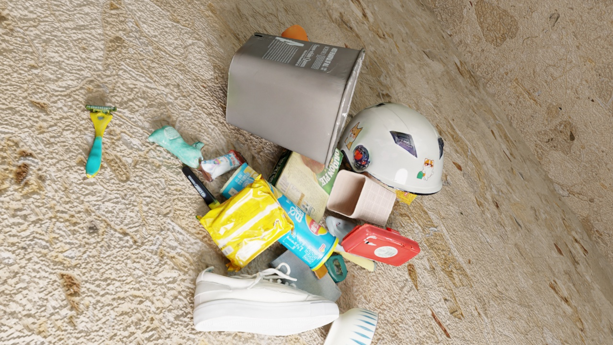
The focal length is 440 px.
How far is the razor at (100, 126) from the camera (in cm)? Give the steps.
Opposite edges: (93, 105), (93, 176)
True size parallel to the image plane ≈ 10.2 cm
Apparent size = 176 - 105 = 71 px
Distance from the camera = focal length * true size / apparent size = 440 * 10.2 / 71 = 63.2 cm
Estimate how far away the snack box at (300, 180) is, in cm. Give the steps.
Opposite edges: (336, 147), (312, 218)
True size parallel to the image plane ≈ 15.1 cm
Apparent size = sqrt((336 - 312)^2 + (218 - 147)^2) = 75 px
Distance from the camera = focal length * true size / apparent size = 440 * 15.1 / 75 = 88.6 cm
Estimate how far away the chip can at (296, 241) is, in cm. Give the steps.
Opposite edges: (231, 176), (328, 257)
True size parallel to the image plane ≈ 21.7 cm
Apparent size = sqrt((328 - 231)^2 + (257 - 176)^2) = 126 px
Distance from the camera = focal length * true size / apparent size = 440 * 21.7 / 126 = 75.8 cm
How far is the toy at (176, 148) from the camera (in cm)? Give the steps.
Opposite edges: (152, 132), (203, 158)
True size parallel to the image plane ≈ 9.5 cm
Apparent size = sqrt((203 - 152)^2 + (158 - 132)^2) = 57 px
Distance from the camera = focal length * true size / apparent size = 440 * 9.5 / 57 = 73.3 cm
